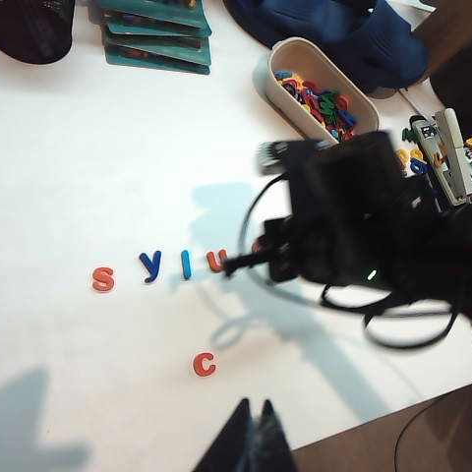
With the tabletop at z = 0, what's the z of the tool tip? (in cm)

I'd estimate 38.3 centimeters.

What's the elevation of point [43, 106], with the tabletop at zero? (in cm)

It's 0.0 centimeters up.

